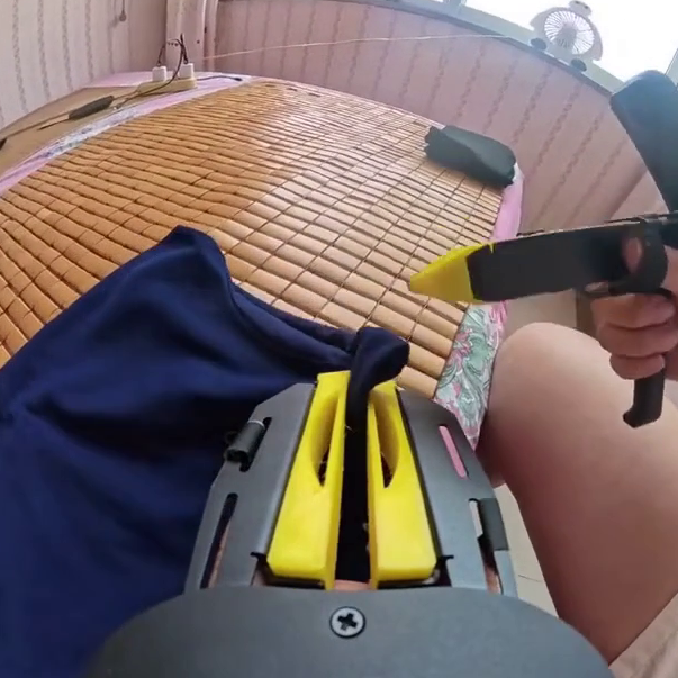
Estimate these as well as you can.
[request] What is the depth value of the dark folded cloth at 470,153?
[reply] 48.8 centimeters.
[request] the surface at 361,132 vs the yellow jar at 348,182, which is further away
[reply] No yellow jar in this image.
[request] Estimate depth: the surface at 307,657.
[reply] 3.4 centimeters.
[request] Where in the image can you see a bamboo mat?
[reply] 290,184
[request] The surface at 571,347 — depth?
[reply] 24.6 centimeters.
